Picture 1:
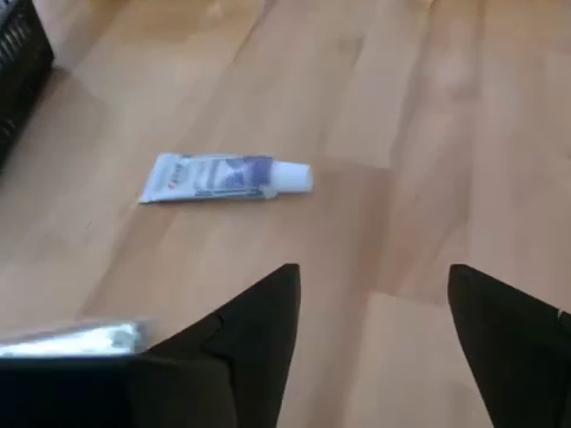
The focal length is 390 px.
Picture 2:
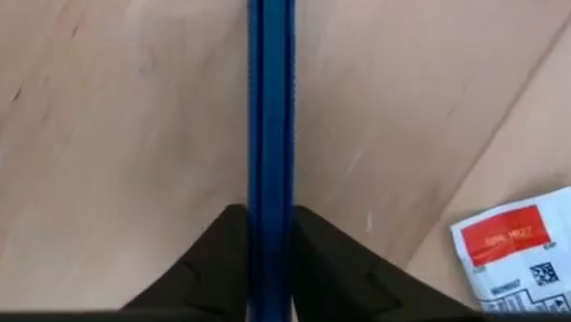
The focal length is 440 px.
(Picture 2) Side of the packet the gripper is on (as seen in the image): left
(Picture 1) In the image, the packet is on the left.
